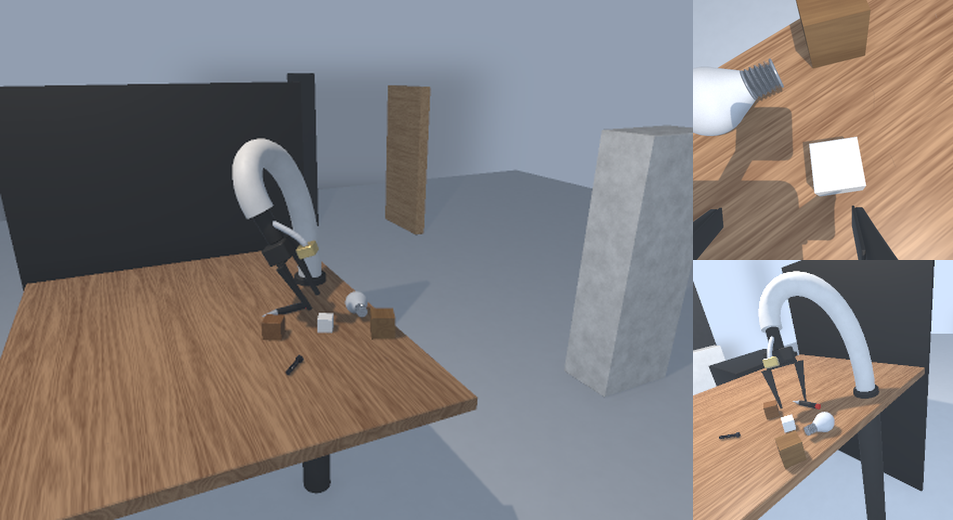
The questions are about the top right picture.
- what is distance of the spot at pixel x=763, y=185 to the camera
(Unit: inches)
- 7.2 in
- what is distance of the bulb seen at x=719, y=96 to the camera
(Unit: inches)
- 6.3 in
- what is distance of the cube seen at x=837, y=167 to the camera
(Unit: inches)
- 5.8 in
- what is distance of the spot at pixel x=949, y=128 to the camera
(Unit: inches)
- 7.2 in
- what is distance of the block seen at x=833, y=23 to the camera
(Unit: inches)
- 6.8 in
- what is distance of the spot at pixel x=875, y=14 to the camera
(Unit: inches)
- 9.2 in
